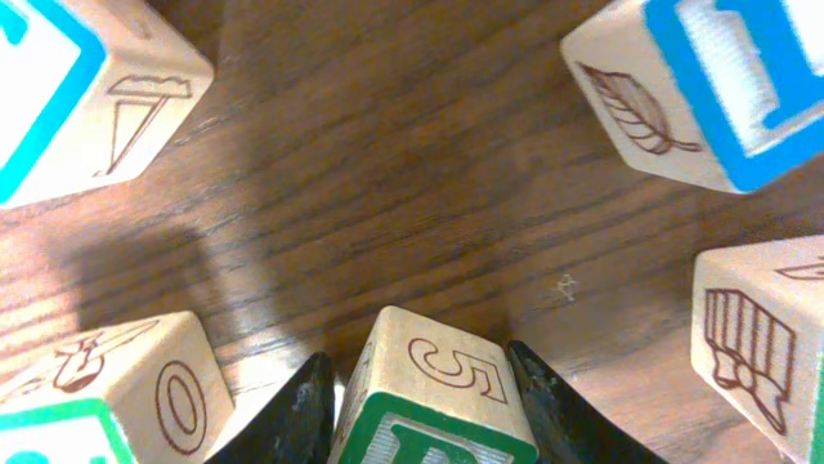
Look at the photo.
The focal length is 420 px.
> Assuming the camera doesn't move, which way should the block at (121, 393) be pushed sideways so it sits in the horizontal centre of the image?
right
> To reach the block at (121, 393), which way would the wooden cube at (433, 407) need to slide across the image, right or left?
left
